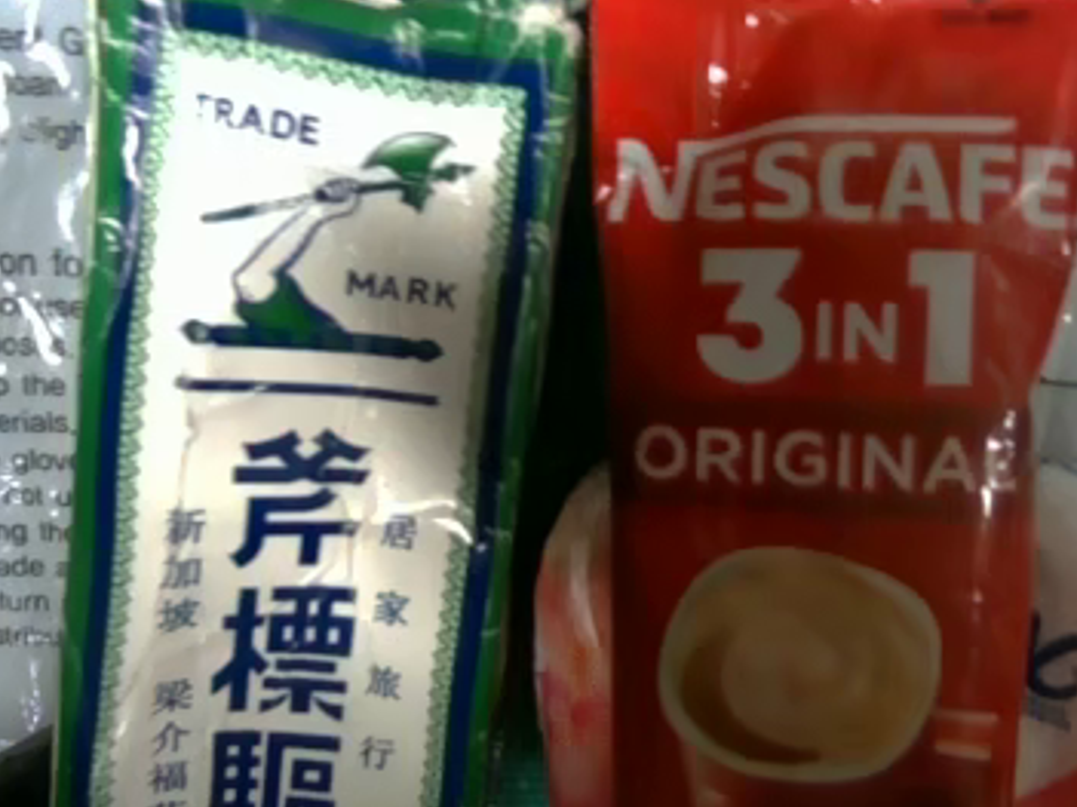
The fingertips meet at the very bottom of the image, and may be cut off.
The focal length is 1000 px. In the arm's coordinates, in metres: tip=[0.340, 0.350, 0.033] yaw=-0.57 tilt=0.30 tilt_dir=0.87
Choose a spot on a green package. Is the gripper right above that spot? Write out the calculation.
Green package: pixel (335, 124)
Spot straight below the gripper: (639, 769)
Gap right in the image ~ -0.021 m
Gap up in the image ~ 0.057 m
Image right, in the arm's axes = (cos(yaw), sin(yaw)) = (cos(-0.57), sin(-0.57)) = (0.842, -0.540)
Image up, in the arm's axes = (-sin(yaw), cos(yaw)) = (0.540, 0.842)
Move = gap right * image right + gap up * image up = -0.021 * (0.842, -0.540) + 0.057 * (0.540, 0.842) = (0.013, 0.059) m
New position = tip + move = (0.340, 0.350) + (0.013, 0.059) = (0.353, 0.409) m
Distance to move = sqrt(0.013**2 + 0.059**2) = 0.060 m
Lined up (within 0.02 m)? 0.060 >= 0.02, so no
